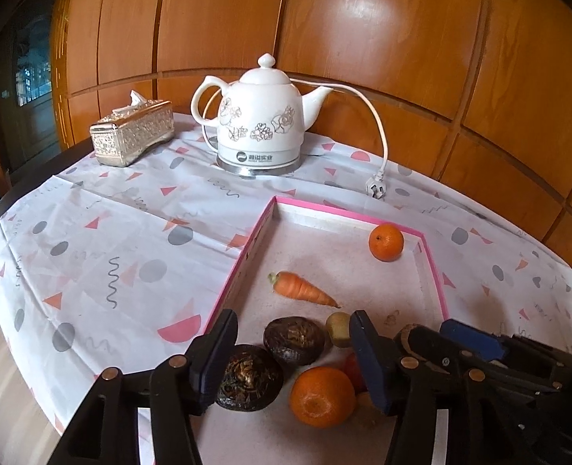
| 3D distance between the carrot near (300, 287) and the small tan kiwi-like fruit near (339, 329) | 52 mm |
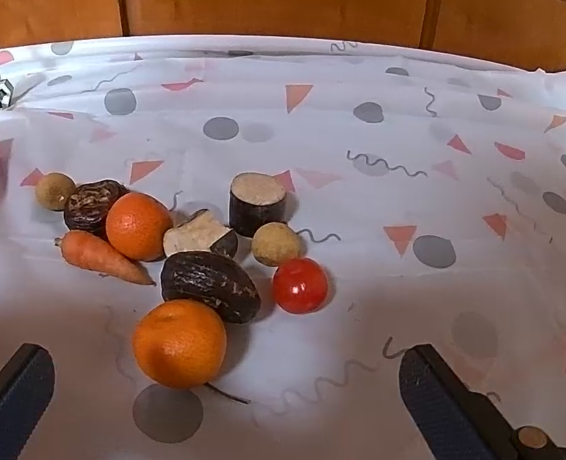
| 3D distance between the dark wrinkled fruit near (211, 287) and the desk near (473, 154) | 290 mm |
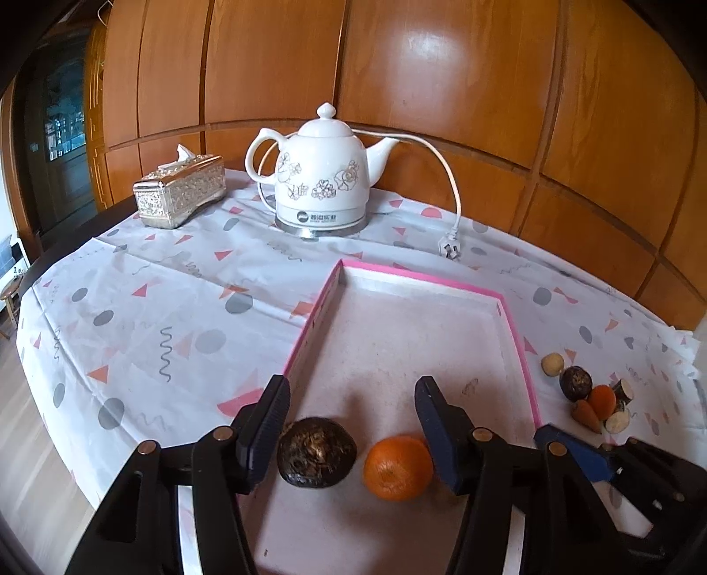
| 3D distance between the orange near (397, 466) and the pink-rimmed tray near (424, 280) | 198 mm |
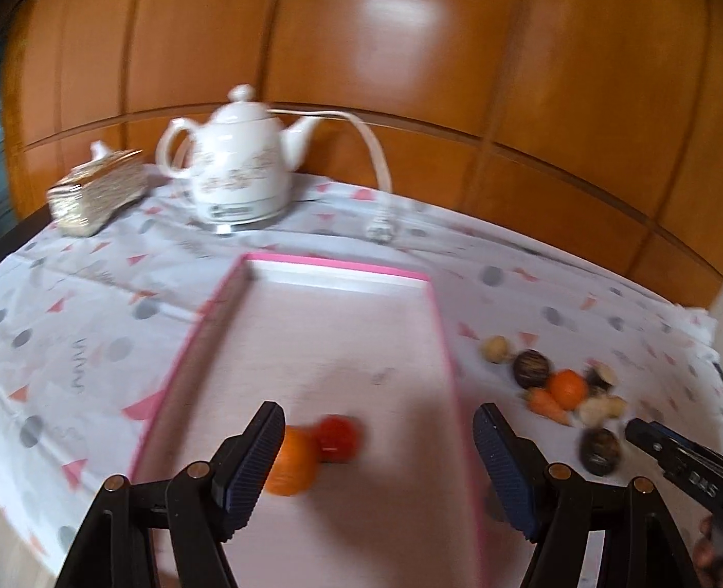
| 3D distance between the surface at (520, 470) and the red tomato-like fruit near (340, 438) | 117 mm |
